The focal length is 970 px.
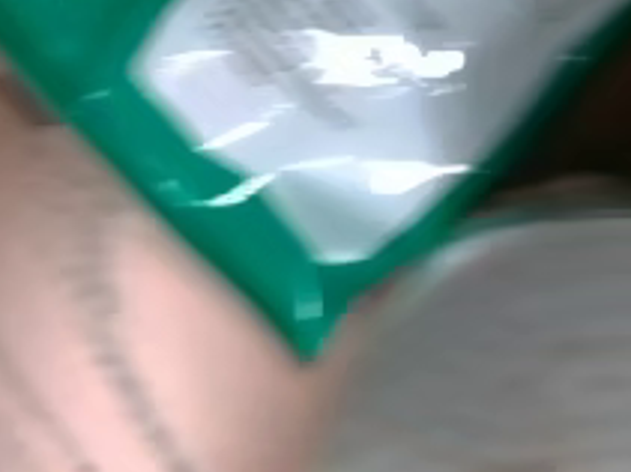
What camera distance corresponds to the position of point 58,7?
0.621ft

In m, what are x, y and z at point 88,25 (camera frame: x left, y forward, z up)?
(0.044, 0.188, 0.041)

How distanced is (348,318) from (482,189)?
0.036 metres

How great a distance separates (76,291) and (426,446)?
0.112 meters

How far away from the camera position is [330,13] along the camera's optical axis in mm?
173

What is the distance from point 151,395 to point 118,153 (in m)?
0.055

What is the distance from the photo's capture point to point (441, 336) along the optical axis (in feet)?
0.398

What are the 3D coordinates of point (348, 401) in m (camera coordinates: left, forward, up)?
(-0.004, 0.124, -0.021)

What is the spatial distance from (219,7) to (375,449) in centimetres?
9.1

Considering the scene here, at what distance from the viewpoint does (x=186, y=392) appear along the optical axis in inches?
8.36

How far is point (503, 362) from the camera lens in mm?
121

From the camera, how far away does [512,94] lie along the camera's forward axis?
0.168 meters

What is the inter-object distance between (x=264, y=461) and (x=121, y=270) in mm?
51

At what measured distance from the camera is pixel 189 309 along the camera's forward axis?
0.686 ft

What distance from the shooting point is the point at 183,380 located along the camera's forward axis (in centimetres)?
21.2

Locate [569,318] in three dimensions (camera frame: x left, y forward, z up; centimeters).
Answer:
(-3.1, 11.8, -1.0)

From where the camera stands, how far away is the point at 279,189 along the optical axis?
0.185 m

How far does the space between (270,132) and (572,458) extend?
8.6cm
